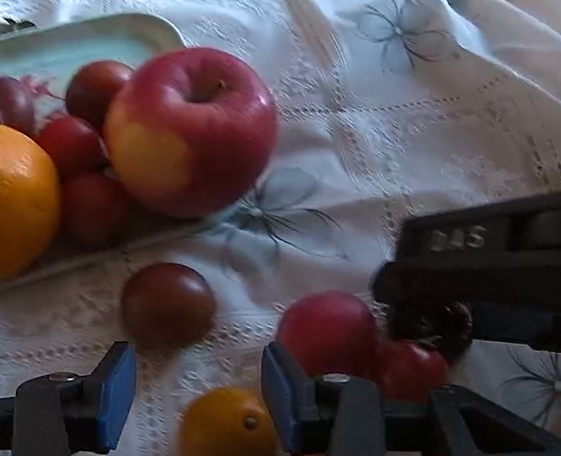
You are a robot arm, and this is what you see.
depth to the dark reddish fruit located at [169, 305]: 19.9 cm
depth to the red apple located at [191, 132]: 19.7 cm
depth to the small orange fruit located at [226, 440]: 17.2 cm
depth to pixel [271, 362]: 13.0 cm
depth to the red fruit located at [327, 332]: 19.9 cm
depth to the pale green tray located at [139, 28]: 29.5 cm
